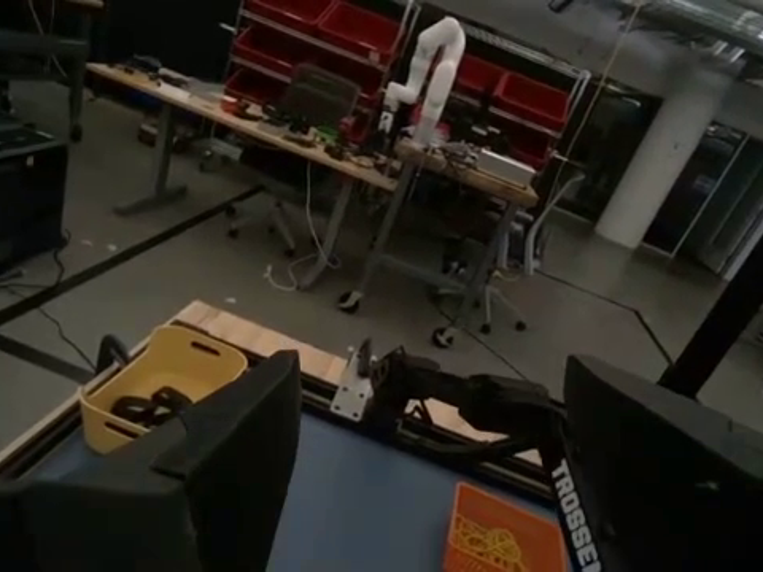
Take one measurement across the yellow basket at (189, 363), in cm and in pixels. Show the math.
Physical size: about 21.4 cm
Opposite edges: (83, 421), (218, 340)
Apparent size = sqrt((218 - 83)^2 + (421 - 340)^2) = 157 px
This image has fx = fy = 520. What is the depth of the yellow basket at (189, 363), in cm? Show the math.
Distance from the camera = focal length * physical size / apparent size = 520 * 21.4 / 157 = 70.9 cm
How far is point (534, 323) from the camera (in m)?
3.767
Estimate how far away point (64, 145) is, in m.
2.288
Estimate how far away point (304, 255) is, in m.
3.443
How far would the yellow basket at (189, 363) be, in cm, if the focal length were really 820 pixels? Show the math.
Distance from the camera = focal length * physical size / apparent size = 820 * 21.4 / 157 = 111.8 cm
